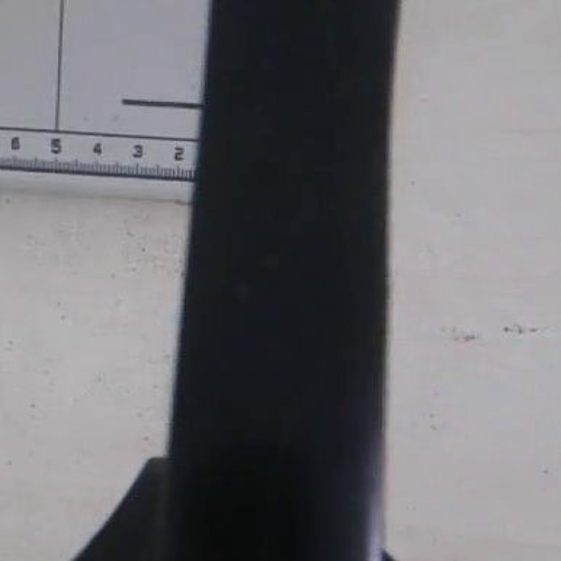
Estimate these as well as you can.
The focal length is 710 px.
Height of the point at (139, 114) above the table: 3.8 centimeters
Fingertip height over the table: 9.8 centimeters
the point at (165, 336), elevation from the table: 0.0 centimeters
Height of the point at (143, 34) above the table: 3.8 centimeters
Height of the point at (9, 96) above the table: 3.8 centimeters
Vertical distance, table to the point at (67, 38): 3.8 centimeters
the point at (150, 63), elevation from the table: 3.8 centimeters
